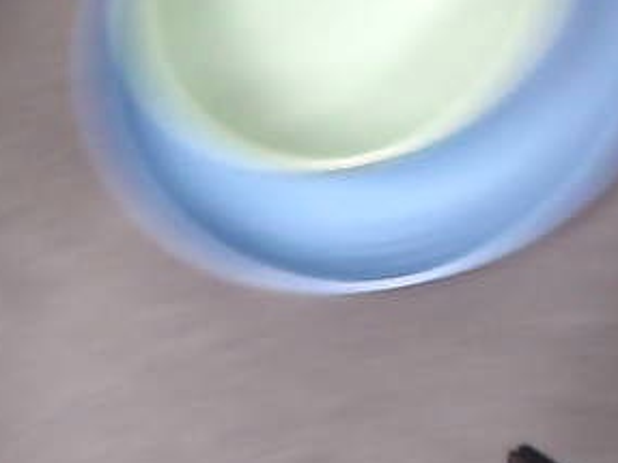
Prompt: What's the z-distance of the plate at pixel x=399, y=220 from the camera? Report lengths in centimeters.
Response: About 34.3 centimeters.

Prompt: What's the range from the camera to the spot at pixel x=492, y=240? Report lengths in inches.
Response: It's roughly 12.6 inches from the lens.

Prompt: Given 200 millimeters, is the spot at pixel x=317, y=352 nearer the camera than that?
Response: No.

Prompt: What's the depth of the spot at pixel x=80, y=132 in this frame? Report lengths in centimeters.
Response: The camera is 37.4 centimeters from the spot at pixel x=80, y=132.

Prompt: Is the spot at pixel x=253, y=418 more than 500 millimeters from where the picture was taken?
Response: No.

